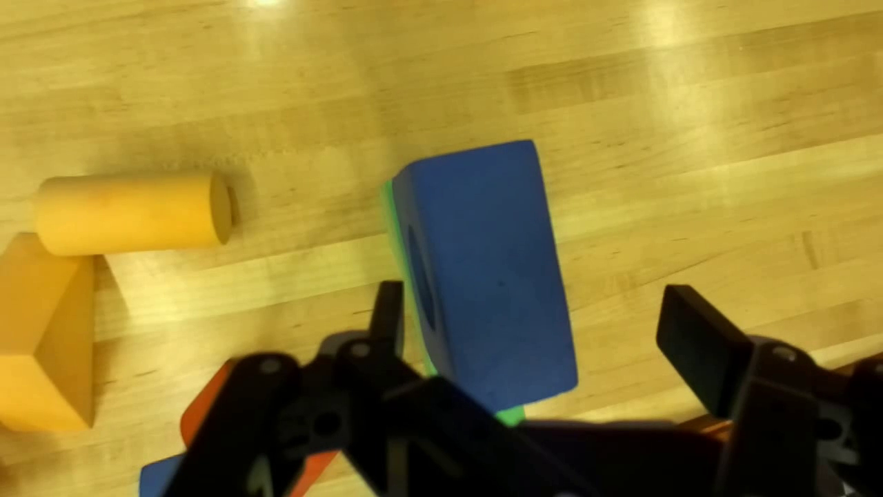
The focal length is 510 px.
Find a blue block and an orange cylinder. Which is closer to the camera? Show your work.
Blue block: at (467, 194), depth ~ 13.9 cm
Orange cylinder: at (154, 211), depth ~ 23.1 cm
Depths: 13.9 < 23.1
Closer: blue block
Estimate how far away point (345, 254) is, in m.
0.283
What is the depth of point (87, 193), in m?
0.229
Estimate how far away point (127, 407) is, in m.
0.269
